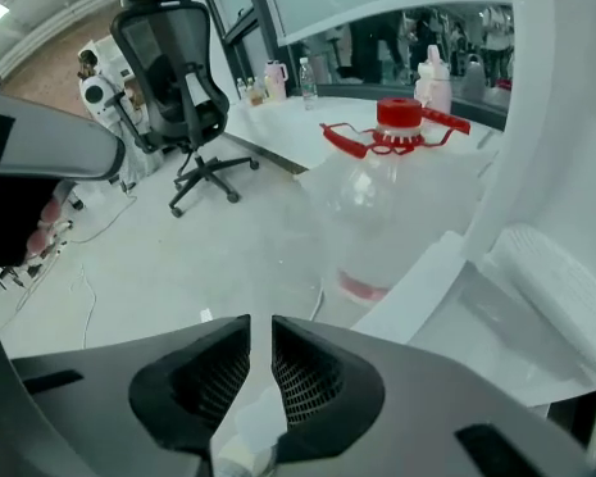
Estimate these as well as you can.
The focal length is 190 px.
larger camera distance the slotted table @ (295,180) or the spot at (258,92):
not in this picture
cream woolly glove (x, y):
not in view
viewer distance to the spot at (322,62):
94.8cm
